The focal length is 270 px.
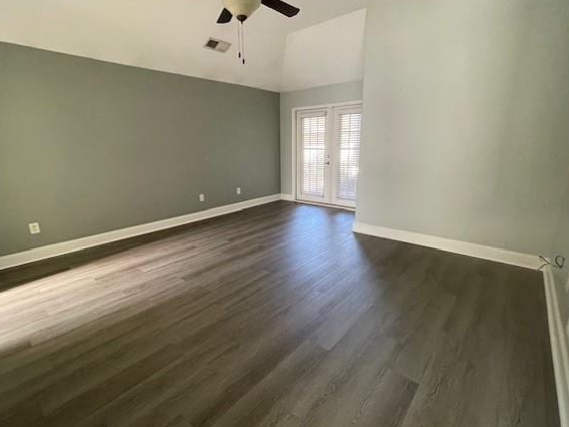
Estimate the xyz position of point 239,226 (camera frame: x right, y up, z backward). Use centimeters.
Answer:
(-73, -22, -436)

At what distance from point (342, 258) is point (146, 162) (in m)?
3.15

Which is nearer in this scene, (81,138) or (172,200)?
(81,138)

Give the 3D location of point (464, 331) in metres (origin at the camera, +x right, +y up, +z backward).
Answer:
(1.26, -0.82, -1.92)

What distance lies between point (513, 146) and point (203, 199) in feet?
14.3

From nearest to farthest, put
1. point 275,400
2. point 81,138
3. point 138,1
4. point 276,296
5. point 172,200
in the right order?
point 275,400
point 276,296
point 138,1
point 81,138
point 172,200

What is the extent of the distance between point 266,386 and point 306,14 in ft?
14.2

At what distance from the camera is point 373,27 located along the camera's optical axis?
131 inches

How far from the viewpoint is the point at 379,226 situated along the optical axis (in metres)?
3.78

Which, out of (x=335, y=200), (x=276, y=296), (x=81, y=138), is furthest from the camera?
(x=335, y=200)

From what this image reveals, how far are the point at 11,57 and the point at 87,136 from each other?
3.22 ft

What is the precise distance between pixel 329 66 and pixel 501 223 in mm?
3645

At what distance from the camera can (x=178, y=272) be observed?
9.19 feet

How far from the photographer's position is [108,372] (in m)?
1.57

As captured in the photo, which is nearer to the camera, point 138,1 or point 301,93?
point 138,1

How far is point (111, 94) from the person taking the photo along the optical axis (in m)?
3.52

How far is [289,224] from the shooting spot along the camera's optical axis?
14.5 feet

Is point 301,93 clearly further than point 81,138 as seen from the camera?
Yes

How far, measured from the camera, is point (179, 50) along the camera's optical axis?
3713 millimetres

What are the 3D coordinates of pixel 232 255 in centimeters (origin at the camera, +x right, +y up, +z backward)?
(-62, -51, -322)

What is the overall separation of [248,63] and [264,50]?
354 mm

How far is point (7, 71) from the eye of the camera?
2.76 metres

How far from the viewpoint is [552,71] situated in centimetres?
253
